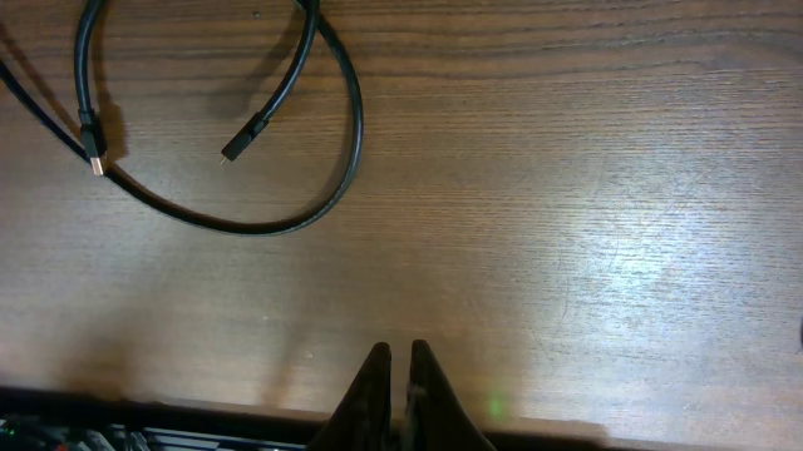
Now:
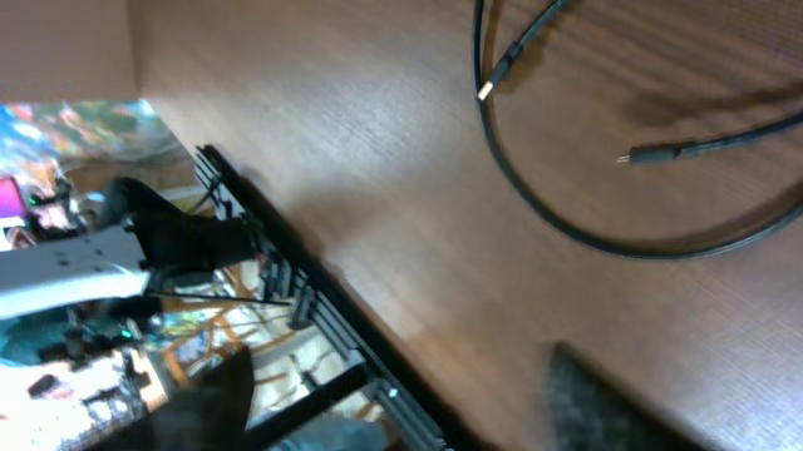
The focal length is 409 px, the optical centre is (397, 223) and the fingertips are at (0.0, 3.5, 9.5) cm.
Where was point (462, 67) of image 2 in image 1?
[67, 153]
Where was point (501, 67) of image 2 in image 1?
[87, 138]
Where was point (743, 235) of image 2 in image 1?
[352, 153]
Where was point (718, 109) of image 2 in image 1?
[264, 78]
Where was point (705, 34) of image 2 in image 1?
[205, 27]
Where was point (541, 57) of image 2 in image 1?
[117, 109]
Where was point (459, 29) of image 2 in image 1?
[27, 122]
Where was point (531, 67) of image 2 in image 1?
[118, 121]
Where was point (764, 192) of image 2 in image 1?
[338, 115]
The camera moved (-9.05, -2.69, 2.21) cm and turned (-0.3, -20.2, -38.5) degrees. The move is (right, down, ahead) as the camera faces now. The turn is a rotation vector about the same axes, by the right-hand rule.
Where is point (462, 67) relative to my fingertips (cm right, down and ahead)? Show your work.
Same point in image 1: (67, 153)
Lens distortion: small
Corrected for the turn = (67, 153) rotated by (0.3, 20.2, 38.5) degrees = (341, 43)
Disparity in x = 341 - 462 = -121 px
Pixels from centre = 341 - 397 = -56 px
Depth = (focal length · move right - pixels from centre · move ahead) / disparity = (409 · (-9.05) - (-56) · 2.21) / (-121) = (-3701.45 - (-123.76)) / (-121) = -3577.69 / (-121) = 29.6 cm
Right of the camera = (x - centre x) · depth / focal length = (462 - 397) · 29.6 / 409 = 4.7 cm
Down from the camera = (y - centre y) · depth / focal length = (67 - 223) · 29.6 / 409 = -11.3 cm
Offset = (right, down, depth) - fingertips = (4.7, -11.3, 29.6) - (0.0, 3.5, 9.5) = (4.7, -14.8, 20.1) cm
Between the fingers? no
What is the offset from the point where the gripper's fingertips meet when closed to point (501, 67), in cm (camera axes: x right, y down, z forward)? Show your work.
Same point in image 1: (87, 138)
Lens distortion: small
Corrected for the turn = (87, 138) rotated by (0.3, 20.2, 38.5) degrees = (361, 40)
Disparity in x = 361 - 501 = -140 px
Pixels from centre = 361 - 397 = -36 px
Depth = (focal length · move right - pixels from centre · move ahead) / disparity = (409 · (-9.05) - (-36) · 2.21) / (-140) = (-3701.45 - (-79.56)) / (-140) = -3621.89 / (-140) = 25.9 cm
Right of the camera = (x - centre x) · depth / focal length = (501 - 397) · 25.9 / 409 = 6.6 cm
Down from the camera = (y - centre y) · depth / focal length = (67 - 223) · 25.9 / 409 = -9.9 cm
Offset = (right, down, depth) - fingertips = (6.6, -9.9, 25.9) - (0.0, 3.5, 9.5) = (6.6, -13.4, 16.4) cm
Between the fingers? no
